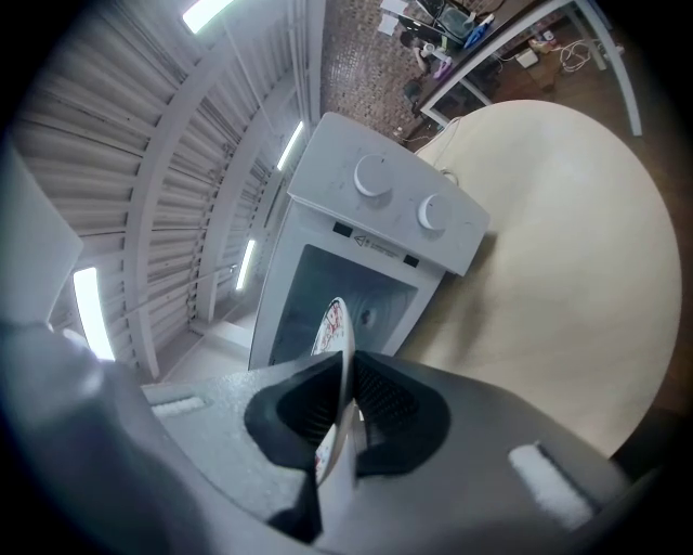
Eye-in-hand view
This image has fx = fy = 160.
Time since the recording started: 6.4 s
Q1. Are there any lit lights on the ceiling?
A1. Yes, several long lights are lit on the ceiling.

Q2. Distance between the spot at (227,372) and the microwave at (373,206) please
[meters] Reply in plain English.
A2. Somewhere around 3.41 meters.

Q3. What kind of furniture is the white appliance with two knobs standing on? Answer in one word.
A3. Table

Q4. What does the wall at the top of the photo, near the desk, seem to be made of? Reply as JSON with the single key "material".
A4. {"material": "brick"}

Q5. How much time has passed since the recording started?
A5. 6.4 seconds have passed since the recording started.

